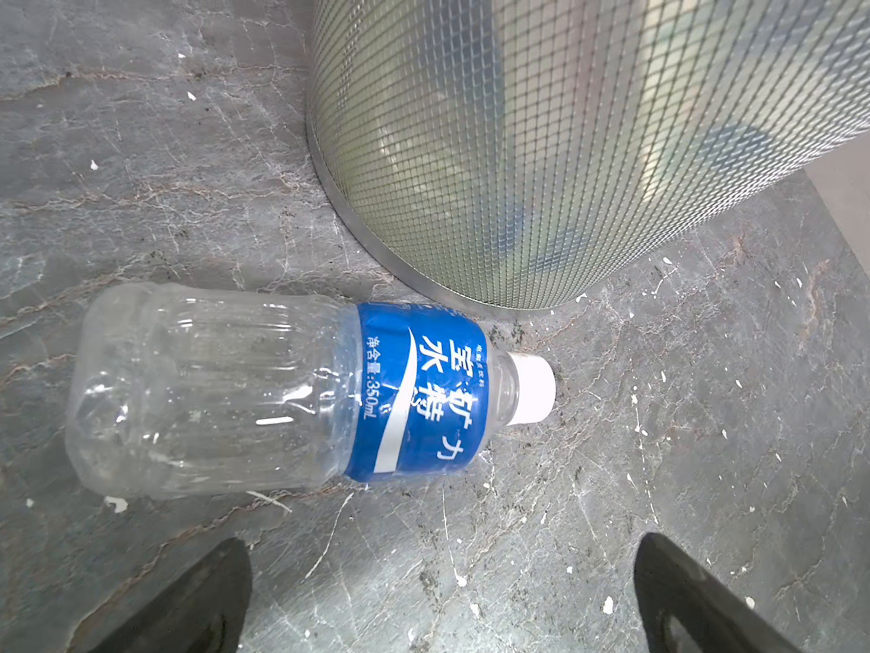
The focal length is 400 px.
<question>Is the blue label under 2 cm across? Reply YES or NO.</question>
<answer>NO</answer>
<question>The white cap located at column 534, row 372 is where the bottle has to end up. Which way does it move, left or right?</question>
<answer>right</answer>
<question>right or left: where does the blue label have to go to get to the bottle?</question>
<answer>left</answer>
